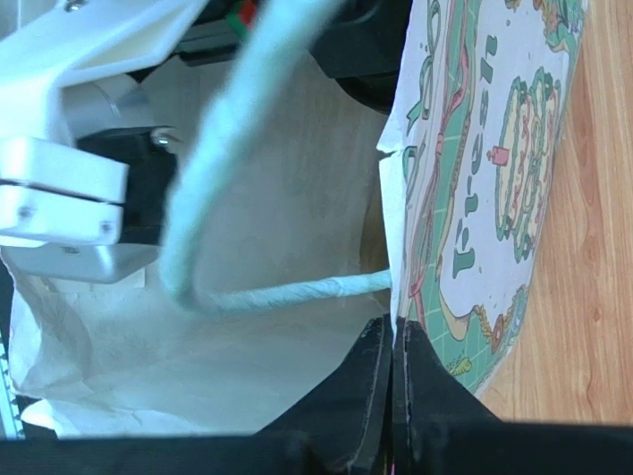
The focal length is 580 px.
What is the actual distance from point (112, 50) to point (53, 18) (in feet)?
0.16

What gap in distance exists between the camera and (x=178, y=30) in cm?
13.5

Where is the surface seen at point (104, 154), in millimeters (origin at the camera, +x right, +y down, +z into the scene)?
(-41, -16, 119)

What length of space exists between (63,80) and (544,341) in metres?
0.38

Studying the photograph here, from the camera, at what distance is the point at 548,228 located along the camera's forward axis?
401 millimetres

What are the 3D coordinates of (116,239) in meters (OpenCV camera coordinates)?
(-0.037, 0.001, 0.115)

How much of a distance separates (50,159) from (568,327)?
38.4 cm

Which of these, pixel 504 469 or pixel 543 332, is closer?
pixel 504 469

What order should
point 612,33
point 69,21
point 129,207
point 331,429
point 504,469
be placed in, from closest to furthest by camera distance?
point 504,469 < point 331,429 < point 129,207 < point 69,21 < point 612,33

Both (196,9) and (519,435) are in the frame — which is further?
(196,9)

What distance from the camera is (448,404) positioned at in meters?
0.09

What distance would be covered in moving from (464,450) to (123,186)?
0.10 metres

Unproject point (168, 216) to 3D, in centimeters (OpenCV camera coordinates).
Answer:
(-3.2, -0.5, 13.3)

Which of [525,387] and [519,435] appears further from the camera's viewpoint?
[525,387]

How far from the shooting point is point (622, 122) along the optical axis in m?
0.40

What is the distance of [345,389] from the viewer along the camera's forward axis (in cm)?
9.5

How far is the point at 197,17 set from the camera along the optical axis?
148 millimetres

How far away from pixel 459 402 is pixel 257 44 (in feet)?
0.32

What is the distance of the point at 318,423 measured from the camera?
0.08 meters

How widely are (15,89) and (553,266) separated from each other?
1.208ft

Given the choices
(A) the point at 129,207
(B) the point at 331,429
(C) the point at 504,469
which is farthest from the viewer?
(A) the point at 129,207

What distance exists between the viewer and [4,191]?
0.11 meters

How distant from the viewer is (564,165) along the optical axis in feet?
1.31
